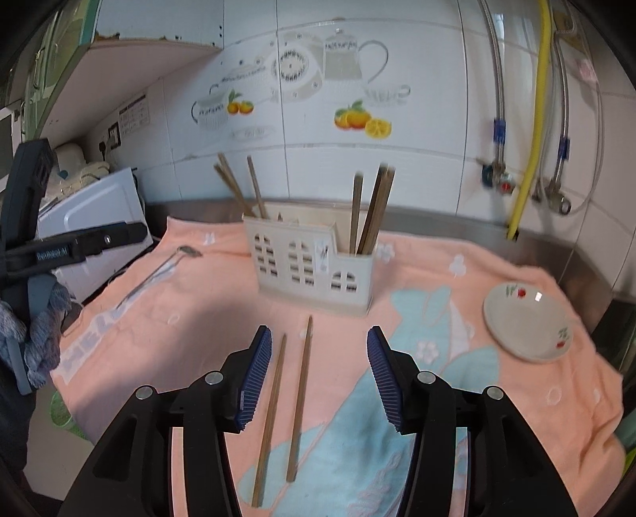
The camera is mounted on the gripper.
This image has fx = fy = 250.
Q1. nearer the camera? point [283, 142] or point [429, 310]
A1. point [429, 310]

Q2. depth of point [274, 362]
A2. roughly 30.2 cm

Q3. Point [327, 421] is how far from the camera?
A3. roughly 23.3 cm

Q4. What is the distance between the camera and point [476, 201]?
A4. roughly 36.5 cm

Q5. From this vantage point, how far off is point [171, 157]?
A5. roughly 50.9 cm

Q6. What is the depth value of point [161, 131]?
A6. roughly 46.7 cm

Q7. how far away is point [283, 142] from point [476, 201]
A7. roughly 37.6 cm

